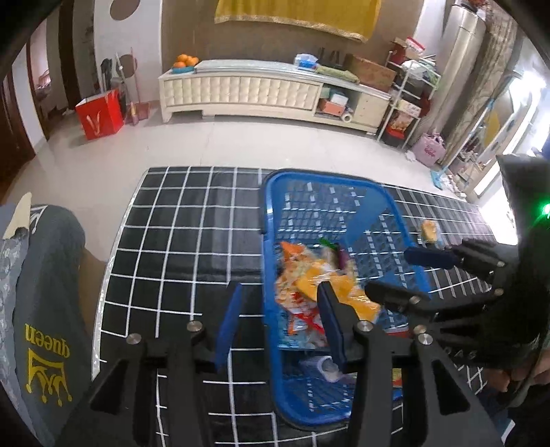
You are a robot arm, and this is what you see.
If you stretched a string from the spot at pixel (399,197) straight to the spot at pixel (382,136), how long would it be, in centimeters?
139.7 cm
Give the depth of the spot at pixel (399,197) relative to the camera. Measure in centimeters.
45.8 cm
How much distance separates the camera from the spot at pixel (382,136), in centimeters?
150.6 cm
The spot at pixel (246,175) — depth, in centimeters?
41.1 cm
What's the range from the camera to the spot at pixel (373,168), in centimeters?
127.4 cm
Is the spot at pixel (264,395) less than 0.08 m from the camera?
no
